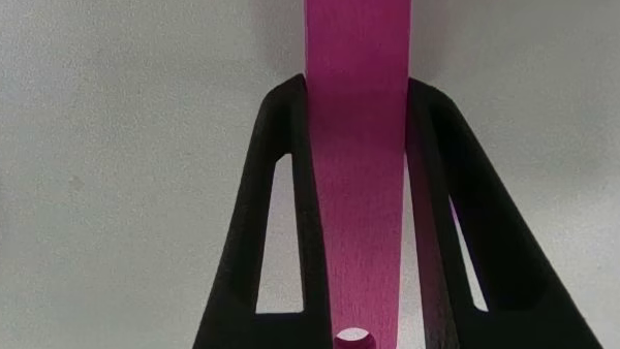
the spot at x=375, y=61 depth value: 10.9 centimetres
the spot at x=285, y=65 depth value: 12.6 centimetres
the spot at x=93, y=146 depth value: 13.5 centimetres
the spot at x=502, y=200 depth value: 9.4 centimetres
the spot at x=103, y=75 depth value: 12.8 centimetres
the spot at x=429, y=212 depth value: 9.6 centimetres
